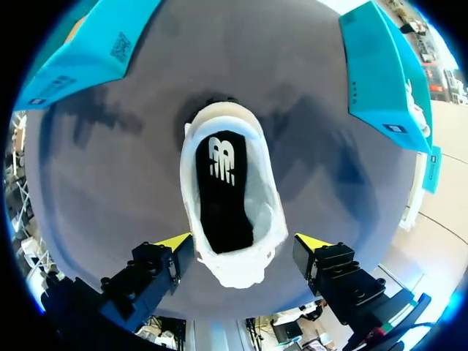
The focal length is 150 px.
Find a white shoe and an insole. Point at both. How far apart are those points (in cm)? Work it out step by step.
White shoe: pixel (229, 194), depth ≈ 19.3 cm
Insole: pixel (221, 153), depth ≈ 17.2 cm
Difference across the image ≈ 4.9 cm
Depth difference = 19.3 − 17.2 = 2.1 cm
Total distance = √(difference across the image² + depth difference²) = √(4.9² + 2.1²) = 5.3 cm
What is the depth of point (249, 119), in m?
0.10
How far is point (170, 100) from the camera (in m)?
0.18
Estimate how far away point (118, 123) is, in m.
0.17
